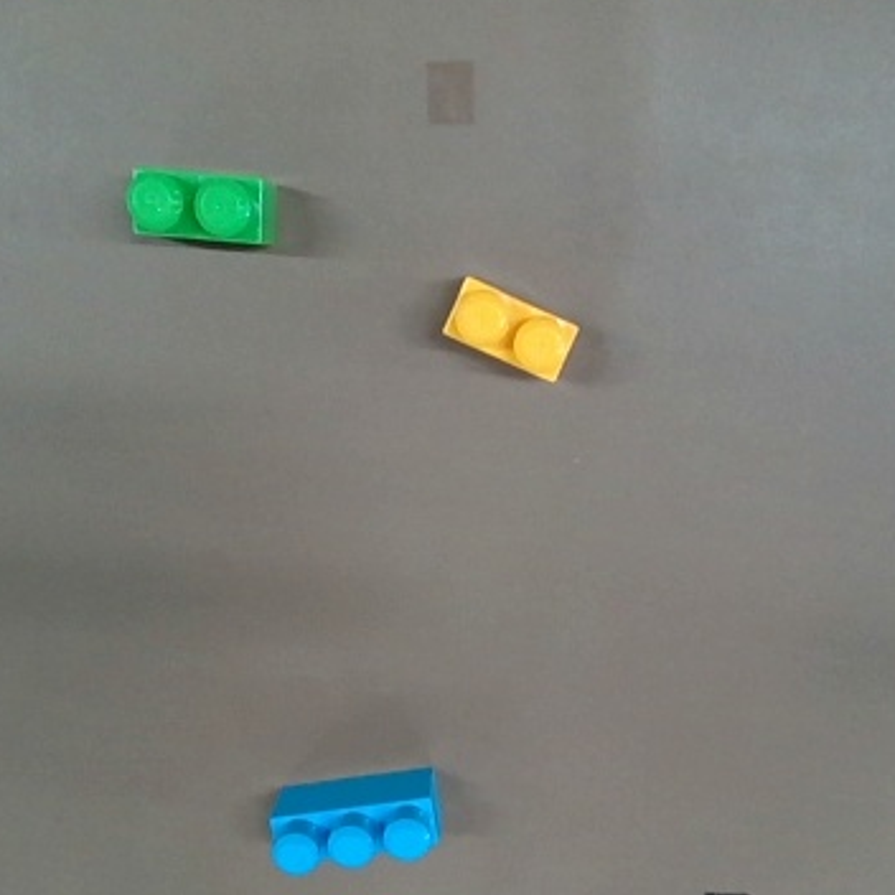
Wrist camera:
As for the blue brick at (344, 822) and the yellow block at (489, 321), the farther away is the blue brick.
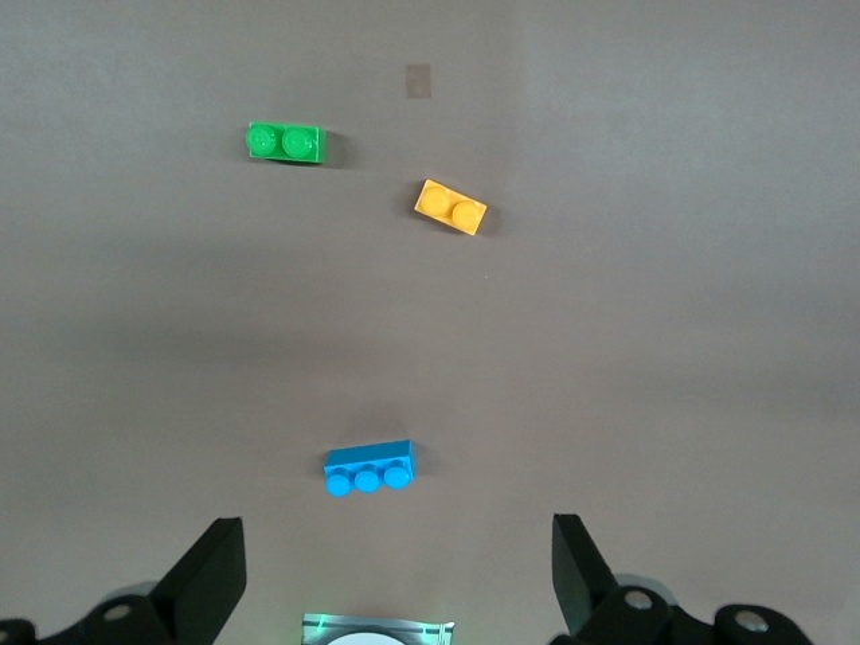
As for the blue brick at (363, 466) and the yellow block at (440, 202), the farther away is the blue brick.
